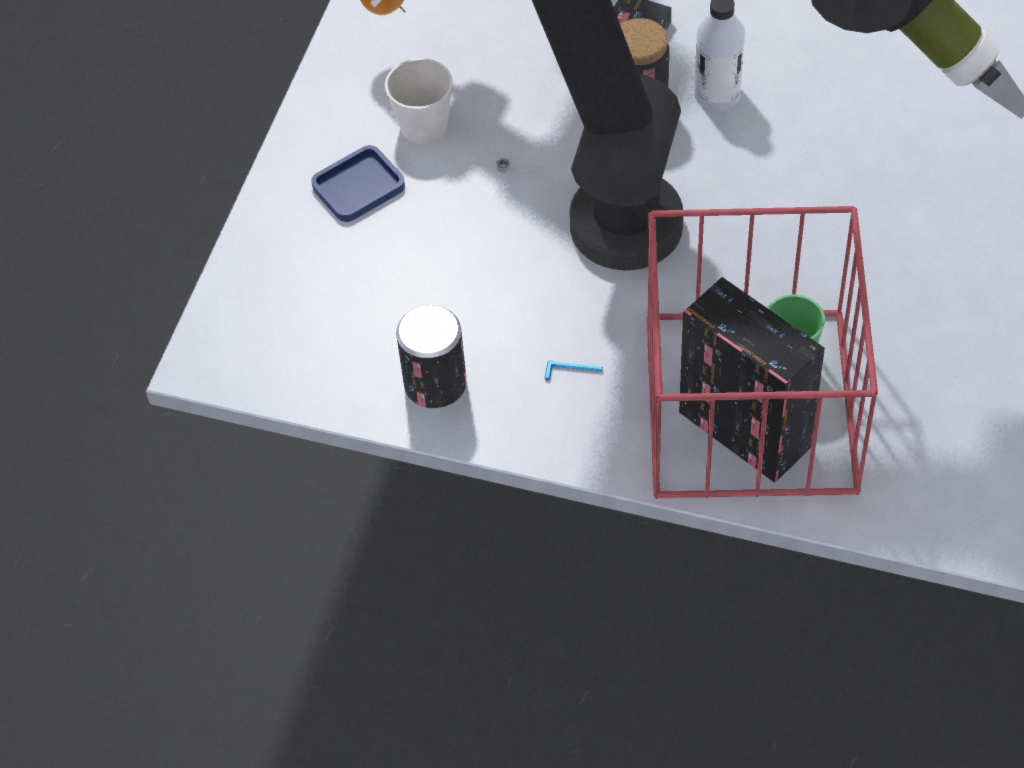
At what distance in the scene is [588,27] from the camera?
2.276 metres

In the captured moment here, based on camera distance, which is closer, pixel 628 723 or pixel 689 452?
pixel 689 452

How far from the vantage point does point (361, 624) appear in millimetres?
3105

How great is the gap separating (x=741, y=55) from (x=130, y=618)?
124.4cm

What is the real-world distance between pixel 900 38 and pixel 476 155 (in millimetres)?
582

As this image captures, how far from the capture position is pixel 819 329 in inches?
93.57

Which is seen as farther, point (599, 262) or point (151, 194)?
point (151, 194)

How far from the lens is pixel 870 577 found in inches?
122.55

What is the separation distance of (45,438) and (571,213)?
114.1 cm

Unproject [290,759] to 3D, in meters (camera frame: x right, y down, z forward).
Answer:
(-0.314, 0.532, 2.986)

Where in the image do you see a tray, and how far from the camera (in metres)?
(358, 183), 2.648 metres

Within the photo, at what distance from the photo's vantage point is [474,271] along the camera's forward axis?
256.5 cm

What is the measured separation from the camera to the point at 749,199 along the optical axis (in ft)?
8.564

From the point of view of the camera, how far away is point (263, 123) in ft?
12.064

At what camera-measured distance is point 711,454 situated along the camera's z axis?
2.295m

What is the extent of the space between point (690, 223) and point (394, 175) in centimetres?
37.8

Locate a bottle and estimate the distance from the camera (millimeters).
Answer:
[719, 57], 2615 millimeters

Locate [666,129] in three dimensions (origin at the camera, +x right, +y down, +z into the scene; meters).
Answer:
(0.178, -0.294, 2.432)
